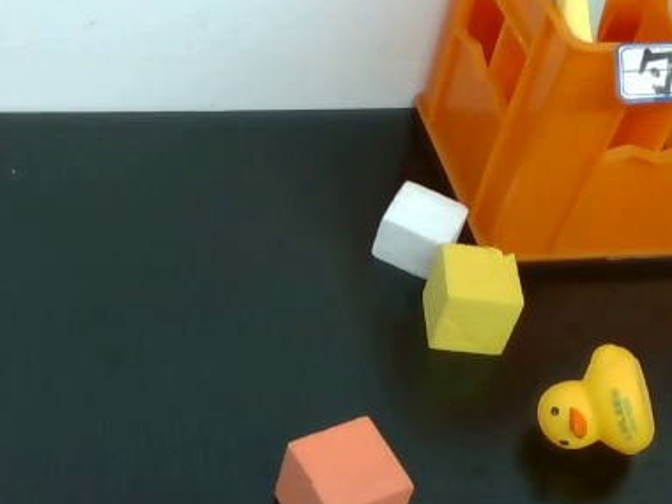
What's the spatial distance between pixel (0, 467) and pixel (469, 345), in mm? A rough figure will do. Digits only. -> 230
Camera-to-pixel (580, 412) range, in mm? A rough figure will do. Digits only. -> 480
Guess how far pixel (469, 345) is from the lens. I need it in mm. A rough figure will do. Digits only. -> 529
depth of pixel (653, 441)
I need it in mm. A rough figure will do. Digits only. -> 514
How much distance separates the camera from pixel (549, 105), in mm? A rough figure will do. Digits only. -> 504
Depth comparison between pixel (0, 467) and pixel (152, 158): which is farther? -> pixel (152, 158)
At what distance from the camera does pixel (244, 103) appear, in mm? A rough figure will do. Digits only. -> 646
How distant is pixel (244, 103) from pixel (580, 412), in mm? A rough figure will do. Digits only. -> 283
